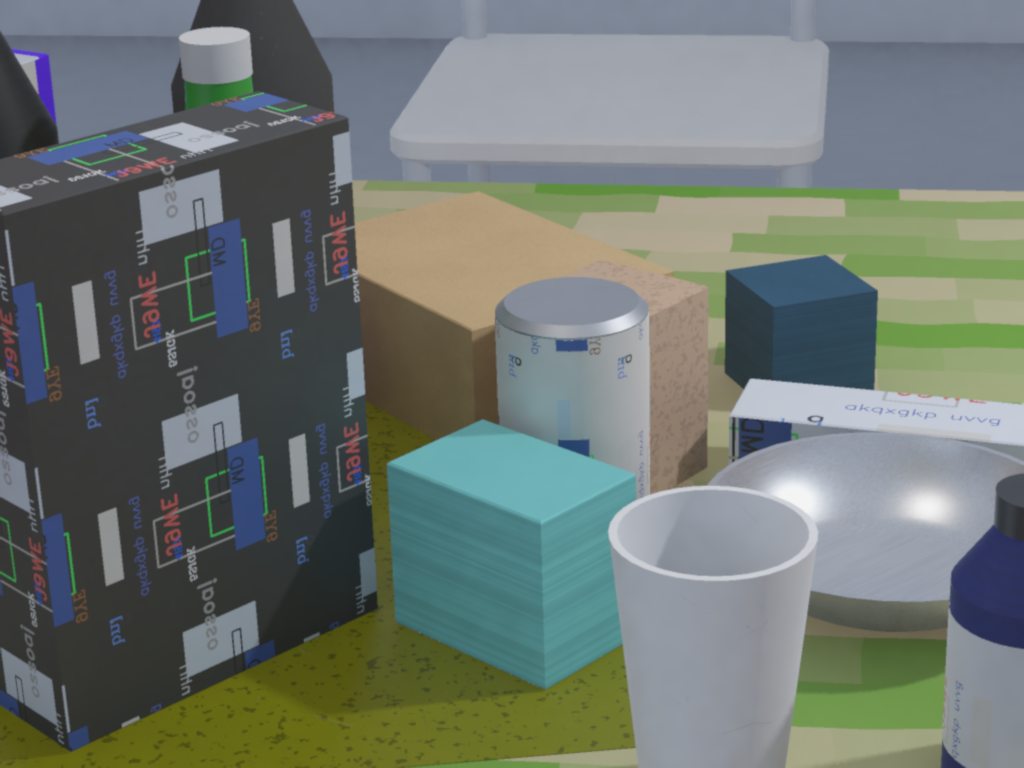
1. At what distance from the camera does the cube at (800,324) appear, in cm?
about 113.3 cm
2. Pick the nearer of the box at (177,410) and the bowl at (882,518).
the box
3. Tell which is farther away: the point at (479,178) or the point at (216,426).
the point at (479,178)
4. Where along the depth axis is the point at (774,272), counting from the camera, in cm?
about 116.9 cm
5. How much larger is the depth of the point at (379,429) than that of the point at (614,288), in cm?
about 16.8 cm
